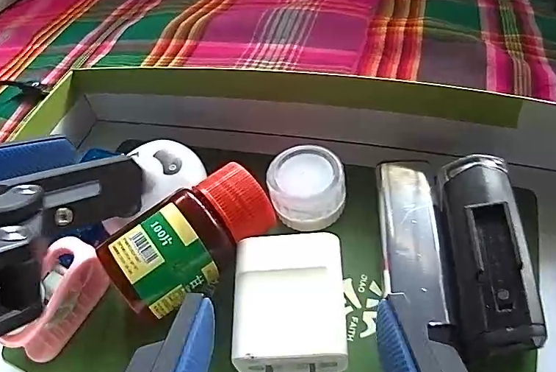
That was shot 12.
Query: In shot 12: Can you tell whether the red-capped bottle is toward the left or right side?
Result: left
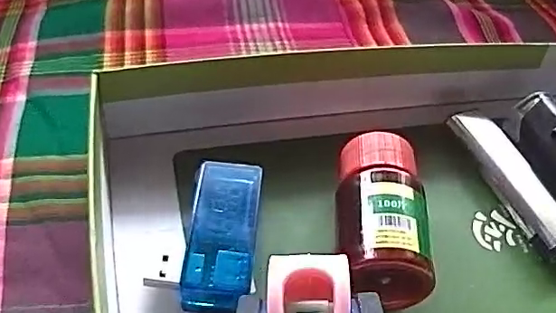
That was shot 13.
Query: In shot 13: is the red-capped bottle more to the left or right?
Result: right
